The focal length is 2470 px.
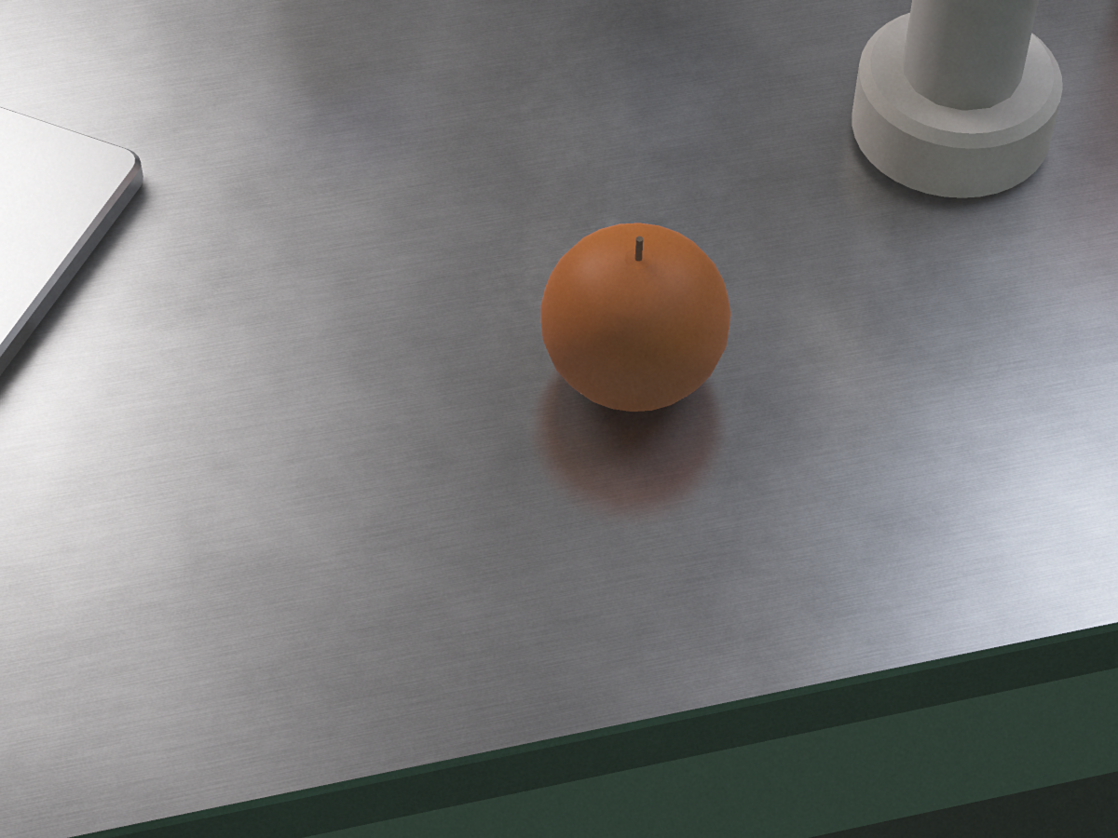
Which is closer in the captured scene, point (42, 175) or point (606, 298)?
point (606, 298)

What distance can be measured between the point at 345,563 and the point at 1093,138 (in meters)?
0.353

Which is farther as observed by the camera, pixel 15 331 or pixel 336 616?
pixel 15 331

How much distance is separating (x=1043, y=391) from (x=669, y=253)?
0.498 feet

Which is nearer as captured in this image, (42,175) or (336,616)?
(336,616)

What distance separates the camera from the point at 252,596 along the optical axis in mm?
840

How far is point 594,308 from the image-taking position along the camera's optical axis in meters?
0.849

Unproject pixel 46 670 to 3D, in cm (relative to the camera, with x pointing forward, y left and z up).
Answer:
(82.1, 17.0, -8.4)

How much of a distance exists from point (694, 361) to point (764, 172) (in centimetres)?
13.7

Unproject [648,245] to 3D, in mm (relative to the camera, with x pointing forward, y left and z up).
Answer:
(859, -31, 60)

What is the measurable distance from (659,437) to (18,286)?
0.243m

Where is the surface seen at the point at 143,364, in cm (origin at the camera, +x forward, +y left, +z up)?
(90.3, 15.2, 2.0)

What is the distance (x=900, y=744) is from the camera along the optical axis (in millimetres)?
434

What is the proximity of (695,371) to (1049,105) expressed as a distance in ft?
0.631

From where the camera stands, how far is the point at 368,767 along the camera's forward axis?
31.48 inches

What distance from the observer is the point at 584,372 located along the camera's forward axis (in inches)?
33.80

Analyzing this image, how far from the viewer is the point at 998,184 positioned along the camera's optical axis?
0.951 meters

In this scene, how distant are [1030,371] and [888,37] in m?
0.151

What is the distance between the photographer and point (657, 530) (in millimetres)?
859

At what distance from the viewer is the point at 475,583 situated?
84.5 centimetres

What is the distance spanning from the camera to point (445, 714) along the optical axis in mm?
812
